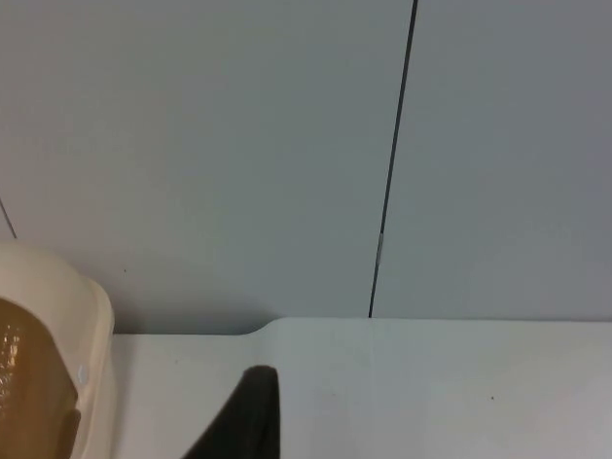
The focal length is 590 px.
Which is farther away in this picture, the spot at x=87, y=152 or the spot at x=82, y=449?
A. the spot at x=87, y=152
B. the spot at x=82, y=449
A
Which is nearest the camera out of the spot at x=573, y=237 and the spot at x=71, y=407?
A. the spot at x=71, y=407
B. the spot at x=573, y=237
A
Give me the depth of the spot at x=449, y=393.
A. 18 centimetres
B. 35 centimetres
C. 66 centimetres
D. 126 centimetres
C
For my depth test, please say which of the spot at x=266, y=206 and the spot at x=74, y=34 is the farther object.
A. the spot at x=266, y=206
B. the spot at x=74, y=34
A
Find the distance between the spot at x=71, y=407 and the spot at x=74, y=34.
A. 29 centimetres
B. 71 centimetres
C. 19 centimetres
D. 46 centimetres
A
